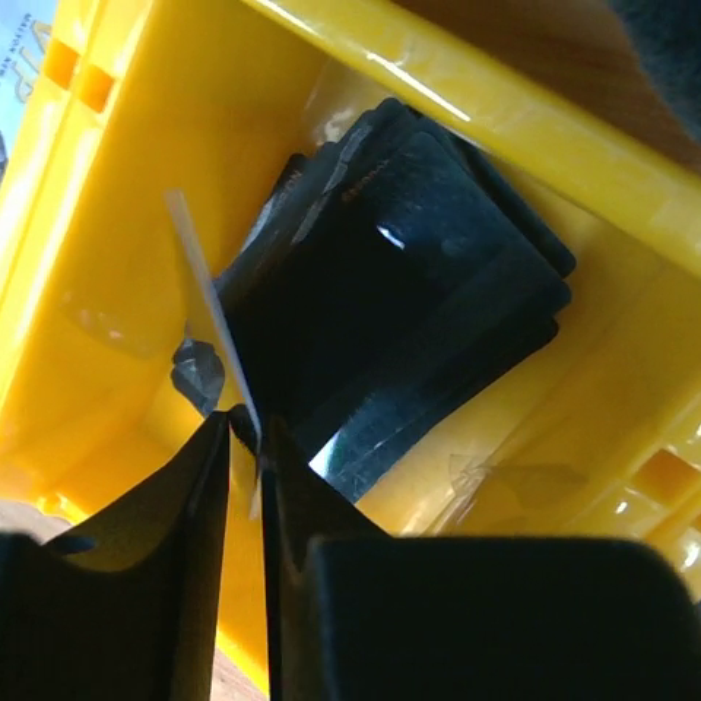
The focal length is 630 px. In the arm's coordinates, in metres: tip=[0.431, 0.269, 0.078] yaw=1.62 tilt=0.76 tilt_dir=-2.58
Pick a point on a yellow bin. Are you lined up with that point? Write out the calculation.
Yellow bin: pixel (697, 415)
Going straight down, the gripper lands at: (297, 394)
Error right in the image ~ 0.084 m
Error up in the image ~ 0.024 m (measured parallel to the ground, though from here the point appears below the landing spot)
Image right, in the arm's axes = (cos(yaw), sin(yaw)) = (cos(1.62), sin(1.62)) = (-0.049, 0.999)
Image up, in the arm's axes = (-sin(yaw), cos(yaw)) = (-0.999, -0.049)
Move = error right * image right + error up * image up = 0.084 * (-0.049, 0.999) + 0.024 * (-0.999, -0.049) = (-0.028, 0.083) m
New position = tip + move = (0.431, 0.269) + (-0.028, 0.083) = (0.403, 0.352) m
Distance to move = sqrt((-0.028)**2 + 0.083**2) = 0.088 m
Lined up (within 0.02 m)? 0.088 >= 0.02, so no
